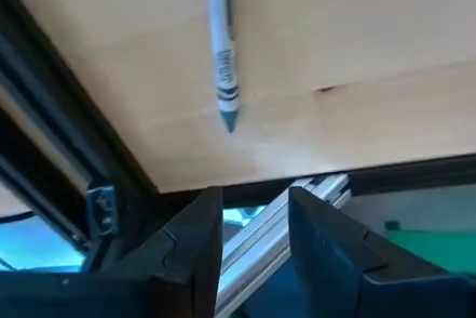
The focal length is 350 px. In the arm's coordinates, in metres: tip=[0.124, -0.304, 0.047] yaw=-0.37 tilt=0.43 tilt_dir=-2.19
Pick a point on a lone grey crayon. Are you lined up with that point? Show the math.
Lone grey crayon: pixel (221, 38)
Where the gripper would land: (265, 91)
Error right in the picture ≈ -0.018 m
Error up in the picture ≈ 0.026 m
Picture right, in the arm's axes = (cos(yaw), sin(yaw)) = (cos(-0.37), sin(-0.37)) = (0.932, -0.362)
Picture up, in the arm's axes = (-sin(yaw), cos(yaw)) = (0.362, 0.932)
Move = error right × picture right + error up × picture up = -0.018 × (0.932, -0.362) + 0.026 × (0.362, 0.932) = (-0.007, 0.031) m
Goal = tip + move = (0.124, -0.304) + (-0.007, 0.031) = (0.117, -0.273) m
Distance to move = √((-0.007)² + 0.031²) = 0.032 m
Lined up (within 0.02 m)? 0.032 ≥ 0.02, so no
